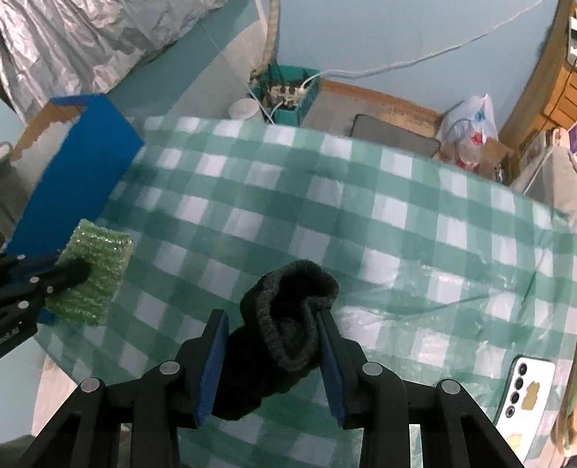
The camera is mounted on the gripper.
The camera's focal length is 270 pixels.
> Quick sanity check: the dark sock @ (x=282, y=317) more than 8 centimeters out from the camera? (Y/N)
Y
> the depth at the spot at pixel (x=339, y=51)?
About 101.5 centimeters.
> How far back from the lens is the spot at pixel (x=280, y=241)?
25.8 centimeters from the camera.
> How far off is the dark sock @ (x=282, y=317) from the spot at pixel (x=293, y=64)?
I'd say 140.8 centimeters.
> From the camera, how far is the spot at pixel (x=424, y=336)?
The spot at pixel (x=424, y=336) sits about 20.7 centimeters away.
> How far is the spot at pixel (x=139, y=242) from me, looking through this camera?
Somewhere near 28.0 centimeters.
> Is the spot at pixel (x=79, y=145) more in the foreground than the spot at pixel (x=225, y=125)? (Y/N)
Y
